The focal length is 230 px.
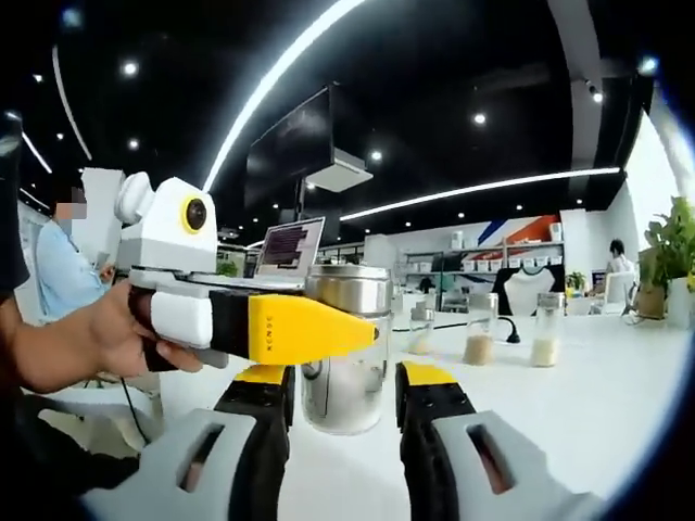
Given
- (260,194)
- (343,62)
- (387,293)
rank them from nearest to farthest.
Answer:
(387,293) → (260,194) → (343,62)

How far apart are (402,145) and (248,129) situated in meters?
2.297

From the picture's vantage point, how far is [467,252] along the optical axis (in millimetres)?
4836

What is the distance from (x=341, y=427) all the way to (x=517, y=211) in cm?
571.6

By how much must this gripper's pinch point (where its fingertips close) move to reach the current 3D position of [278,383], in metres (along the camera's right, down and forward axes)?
(-0.039, -0.004, -0.045)

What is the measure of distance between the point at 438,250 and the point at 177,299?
572.7 centimetres

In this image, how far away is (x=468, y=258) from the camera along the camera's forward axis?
15.670 feet

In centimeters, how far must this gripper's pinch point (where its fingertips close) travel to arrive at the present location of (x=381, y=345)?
3.1

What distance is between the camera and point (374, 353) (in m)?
0.099

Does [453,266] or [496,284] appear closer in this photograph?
[496,284]

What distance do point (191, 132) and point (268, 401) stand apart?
3.925 meters

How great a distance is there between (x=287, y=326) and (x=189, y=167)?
484.9 cm

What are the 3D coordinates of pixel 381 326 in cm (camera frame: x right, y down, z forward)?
(1.6, 3.0, 9.9)

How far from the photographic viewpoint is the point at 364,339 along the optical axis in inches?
3.29

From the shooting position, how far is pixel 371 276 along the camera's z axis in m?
0.096

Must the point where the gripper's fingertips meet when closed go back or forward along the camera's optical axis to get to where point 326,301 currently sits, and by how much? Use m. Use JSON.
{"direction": "back", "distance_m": 0.033}

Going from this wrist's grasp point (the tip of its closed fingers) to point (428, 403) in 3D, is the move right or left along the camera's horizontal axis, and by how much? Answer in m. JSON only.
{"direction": "right", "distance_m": 0.020}

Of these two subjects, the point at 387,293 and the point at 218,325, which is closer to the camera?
the point at 218,325

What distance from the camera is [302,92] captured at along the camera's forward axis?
2.135 metres

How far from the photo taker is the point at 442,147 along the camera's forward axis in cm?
290.1

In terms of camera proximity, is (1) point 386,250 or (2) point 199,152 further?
(1) point 386,250

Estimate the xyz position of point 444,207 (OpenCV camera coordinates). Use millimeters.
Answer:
(2339, -1225, 4961)

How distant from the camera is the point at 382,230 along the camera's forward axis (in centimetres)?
615.3

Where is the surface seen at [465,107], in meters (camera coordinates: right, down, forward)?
(1.440, -1.826, 2.027)

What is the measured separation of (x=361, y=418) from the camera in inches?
3.88

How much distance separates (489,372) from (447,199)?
503.6 cm

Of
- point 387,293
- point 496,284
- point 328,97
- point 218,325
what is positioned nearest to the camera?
point 218,325
